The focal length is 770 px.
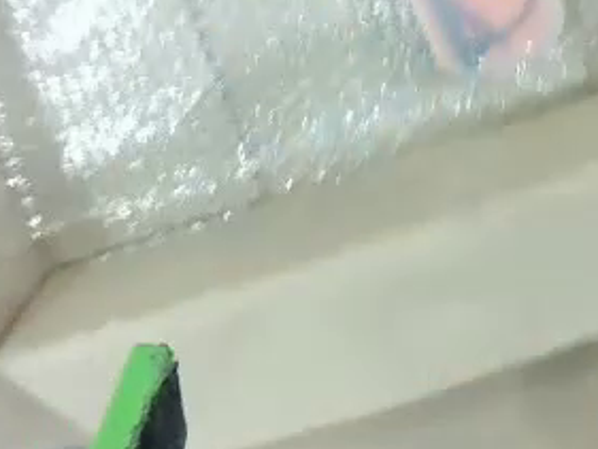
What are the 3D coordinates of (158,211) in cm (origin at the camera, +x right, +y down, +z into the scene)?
(-7.0, -0.6, 37.6)

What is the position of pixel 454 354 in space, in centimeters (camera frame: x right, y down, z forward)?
(7.2, 6.1, 35.1)

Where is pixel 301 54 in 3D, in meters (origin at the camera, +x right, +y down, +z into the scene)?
(0.000, -0.078, 0.348)

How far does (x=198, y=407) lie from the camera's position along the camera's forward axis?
1.160ft

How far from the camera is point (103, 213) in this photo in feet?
1.244

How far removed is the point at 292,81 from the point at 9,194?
0.506ft

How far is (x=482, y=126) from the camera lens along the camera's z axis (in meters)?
0.345

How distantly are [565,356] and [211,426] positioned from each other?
0.649 feet

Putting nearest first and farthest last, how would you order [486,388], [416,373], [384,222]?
1. [384,222]
2. [416,373]
3. [486,388]

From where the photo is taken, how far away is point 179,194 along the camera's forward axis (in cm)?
37.4

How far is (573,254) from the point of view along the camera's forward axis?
303 millimetres

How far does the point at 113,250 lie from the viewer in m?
0.380

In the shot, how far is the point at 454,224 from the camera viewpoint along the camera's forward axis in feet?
0.920

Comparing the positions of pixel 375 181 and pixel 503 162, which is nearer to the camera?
pixel 503 162

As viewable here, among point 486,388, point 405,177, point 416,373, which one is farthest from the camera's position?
point 486,388

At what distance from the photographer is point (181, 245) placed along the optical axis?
35.4 cm

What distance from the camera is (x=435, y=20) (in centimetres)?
31.8

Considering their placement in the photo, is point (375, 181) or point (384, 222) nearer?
point (384, 222)

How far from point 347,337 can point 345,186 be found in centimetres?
6.8

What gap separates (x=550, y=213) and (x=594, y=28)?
11.2 cm

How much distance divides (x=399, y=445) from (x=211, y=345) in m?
0.175

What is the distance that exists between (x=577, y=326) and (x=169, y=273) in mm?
193

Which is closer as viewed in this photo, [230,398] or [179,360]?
[179,360]
